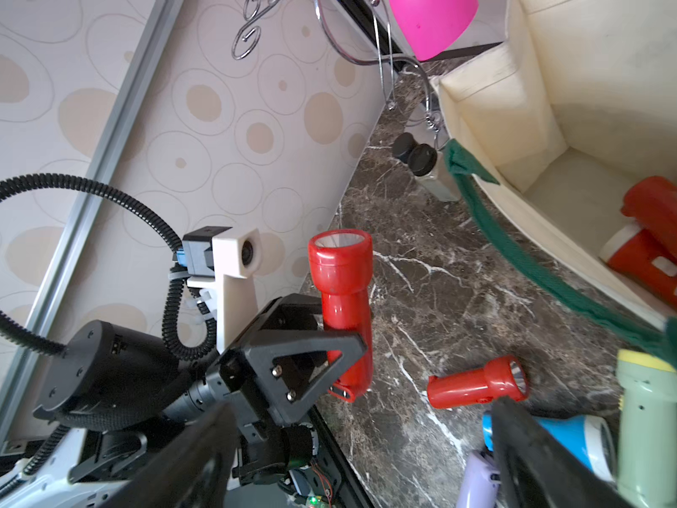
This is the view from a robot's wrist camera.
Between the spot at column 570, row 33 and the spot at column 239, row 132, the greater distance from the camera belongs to the spot at column 239, row 132.
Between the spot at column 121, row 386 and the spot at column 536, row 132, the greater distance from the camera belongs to the spot at column 536, row 132.
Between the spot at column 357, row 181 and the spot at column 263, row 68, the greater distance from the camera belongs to the spot at column 357, row 181.
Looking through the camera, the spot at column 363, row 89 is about 69.7 centimetres away.
